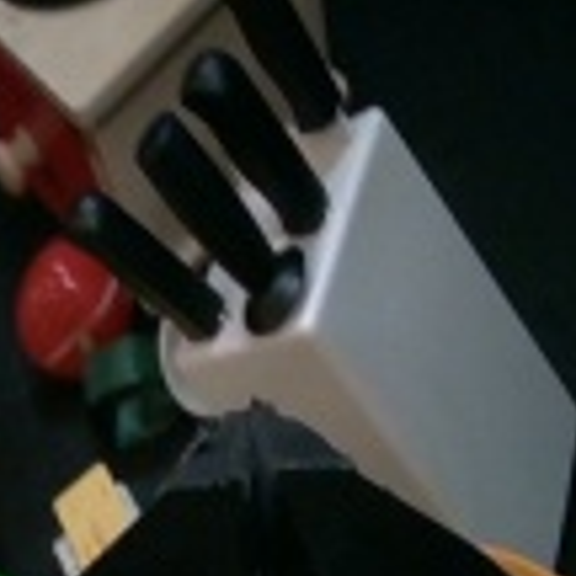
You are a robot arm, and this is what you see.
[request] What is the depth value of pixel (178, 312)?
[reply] 10.5 inches
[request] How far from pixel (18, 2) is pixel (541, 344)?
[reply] 10.3 inches
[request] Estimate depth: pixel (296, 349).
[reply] 9.7 inches
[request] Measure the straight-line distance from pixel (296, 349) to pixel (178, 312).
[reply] 1.7 inches
